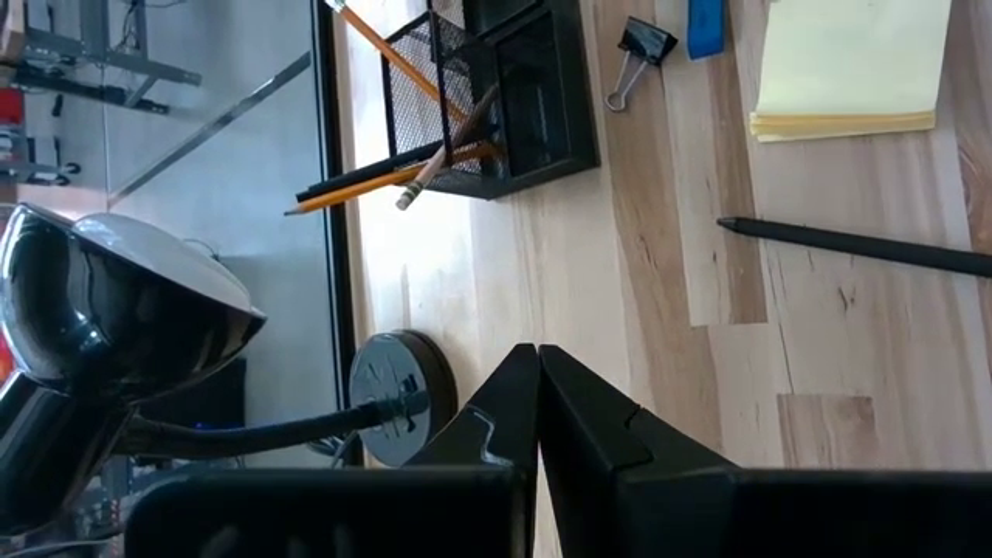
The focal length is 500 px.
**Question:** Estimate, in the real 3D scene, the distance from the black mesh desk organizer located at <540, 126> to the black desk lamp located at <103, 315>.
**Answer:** 290 millimeters.

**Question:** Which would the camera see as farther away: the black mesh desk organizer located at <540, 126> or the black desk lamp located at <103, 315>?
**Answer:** The black mesh desk organizer.

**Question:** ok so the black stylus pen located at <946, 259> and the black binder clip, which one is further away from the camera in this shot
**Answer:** The black binder clip.

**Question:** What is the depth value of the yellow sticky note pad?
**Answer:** 245 millimeters.

